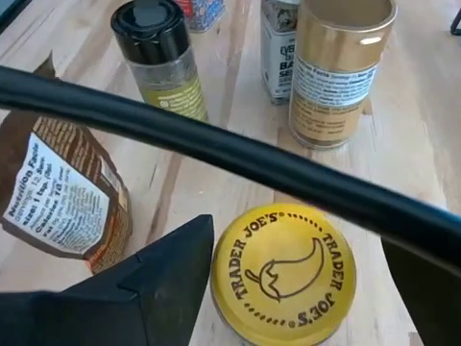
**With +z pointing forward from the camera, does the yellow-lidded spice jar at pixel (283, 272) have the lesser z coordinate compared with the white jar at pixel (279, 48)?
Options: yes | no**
yes

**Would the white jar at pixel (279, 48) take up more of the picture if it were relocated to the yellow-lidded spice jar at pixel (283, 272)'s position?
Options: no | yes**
yes

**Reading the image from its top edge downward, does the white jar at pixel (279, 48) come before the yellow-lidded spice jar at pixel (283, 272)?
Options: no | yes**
yes

